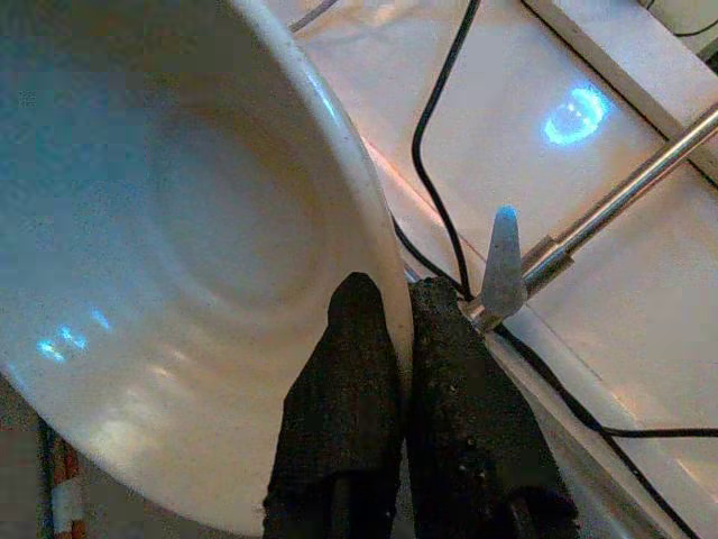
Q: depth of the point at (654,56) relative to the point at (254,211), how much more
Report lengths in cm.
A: 18.0 cm
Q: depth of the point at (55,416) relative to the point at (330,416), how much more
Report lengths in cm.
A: 9.2 cm
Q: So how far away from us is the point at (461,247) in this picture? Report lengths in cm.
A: 37.7 cm
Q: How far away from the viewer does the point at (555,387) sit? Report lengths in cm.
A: 37.2 cm
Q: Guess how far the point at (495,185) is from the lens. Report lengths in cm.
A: 36.7 cm
